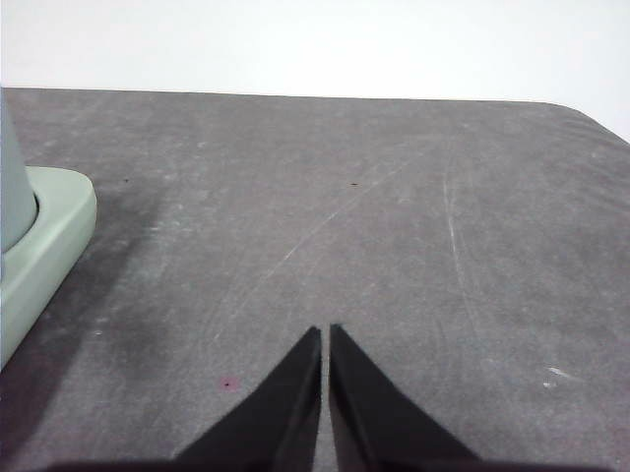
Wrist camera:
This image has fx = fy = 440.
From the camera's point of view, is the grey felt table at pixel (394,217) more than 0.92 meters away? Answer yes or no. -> no
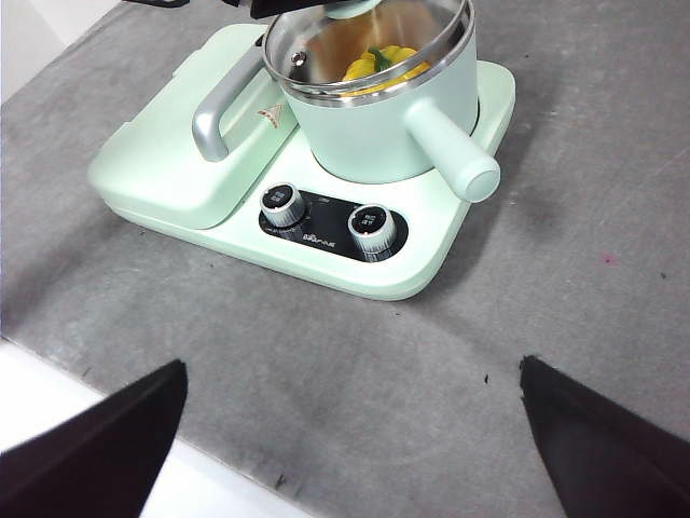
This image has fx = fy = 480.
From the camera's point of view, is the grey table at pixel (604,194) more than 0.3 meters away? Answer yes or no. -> yes
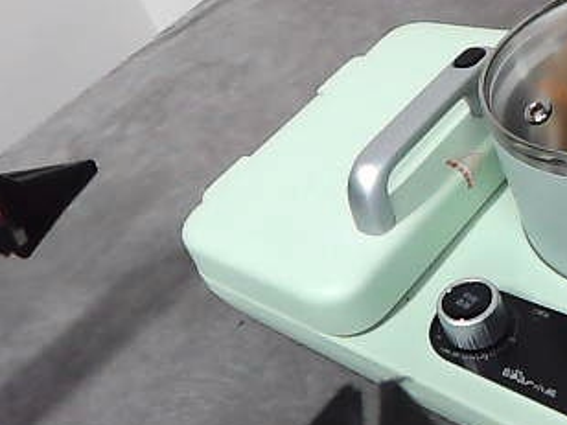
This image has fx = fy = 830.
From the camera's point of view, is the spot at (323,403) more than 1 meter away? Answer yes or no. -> no
